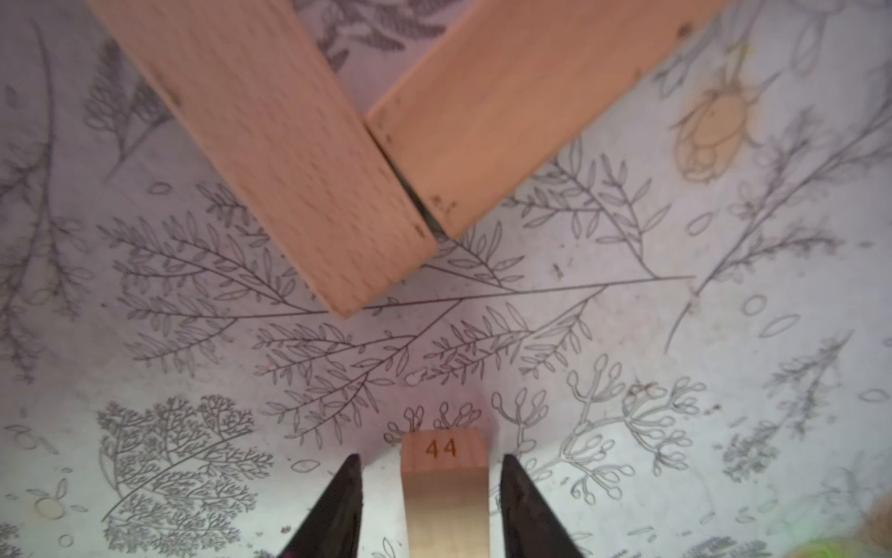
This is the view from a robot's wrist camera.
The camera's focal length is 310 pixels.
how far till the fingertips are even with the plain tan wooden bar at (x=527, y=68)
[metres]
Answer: 0.010 m
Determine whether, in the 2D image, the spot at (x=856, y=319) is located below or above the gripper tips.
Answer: above
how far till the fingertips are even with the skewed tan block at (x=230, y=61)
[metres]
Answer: 0.010 m
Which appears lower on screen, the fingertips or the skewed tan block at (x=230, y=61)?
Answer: the fingertips
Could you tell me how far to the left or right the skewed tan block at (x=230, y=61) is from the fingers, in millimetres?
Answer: 39 mm to the left
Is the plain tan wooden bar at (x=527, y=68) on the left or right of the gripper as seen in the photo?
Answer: right
